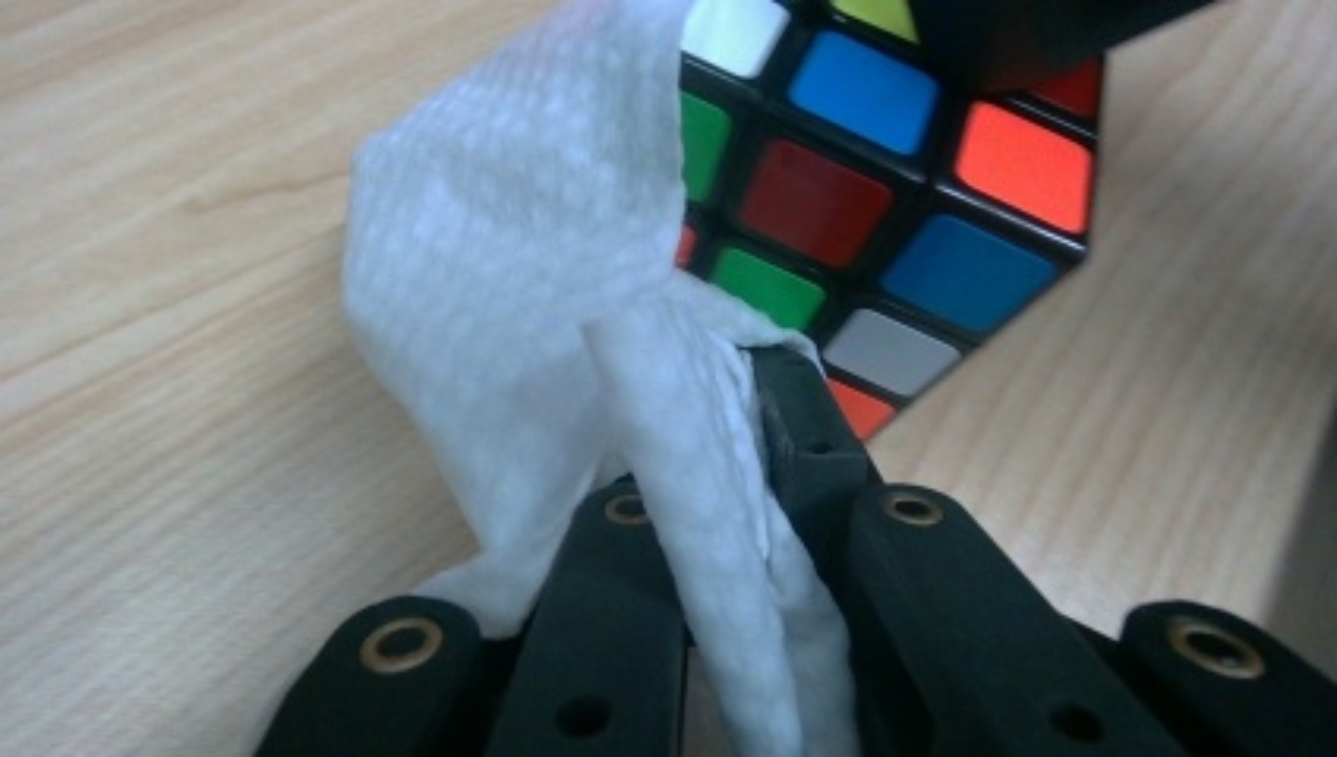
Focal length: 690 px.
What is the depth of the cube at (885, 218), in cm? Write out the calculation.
Actual size ≈ 4.2 cm
Opposite edges: (686, 215), (1086, 222)
Apparent size = √((1086 − 686)² + (222 − 215)²) = 400 px
Depth = focal length × actual size / apparent size = 690 × 4.2 / 400 = 7.2 cm
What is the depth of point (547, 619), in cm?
6.0
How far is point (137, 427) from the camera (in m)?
0.099
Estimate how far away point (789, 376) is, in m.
0.086
